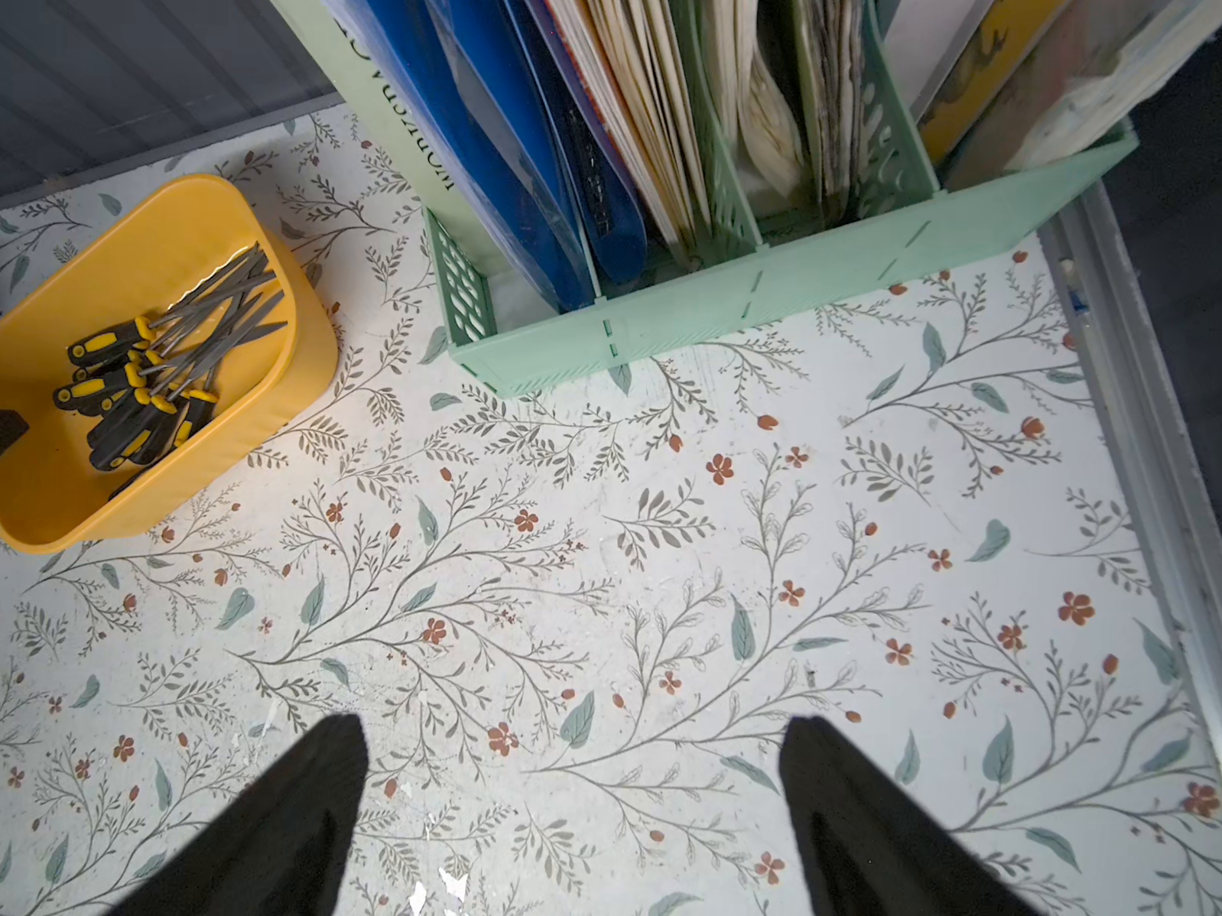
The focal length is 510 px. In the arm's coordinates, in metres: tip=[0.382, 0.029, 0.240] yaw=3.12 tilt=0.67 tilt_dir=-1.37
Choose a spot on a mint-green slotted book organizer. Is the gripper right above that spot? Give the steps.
Mint-green slotted book organizer: at (918, 231)
Going straight down, the gripper lands at: (643, 612)
Gap right in the picture ~ 0.142 m
Gap up in the picture ~ 0.180 m
Picture right, in the arm's axes = (cos(yaw), sin(yaw)) = (cos(3.12), sin(3.12)) = (-1.000, 0.022)
Picture up, in the arm's axes = (-sin(yaw), cos(yaw)) = (-0.022, -1.000)
Move = gap right * picture right + gap up * picture up = 0.142 * (-1.000, 0.022) + 0.180 * (-0.022, -1.000) = (-0.146, -0.177) m
New position = tip + move = (0.382, 0.029) + (-0.146, -0.177) = (0.236, -0.148) m
Distance to move = sqrt((-0.146)**2 + (-0.177)**2) = 0.229 m
Lined up (within 0.02 m)? 0.229 >= 0.02, so no
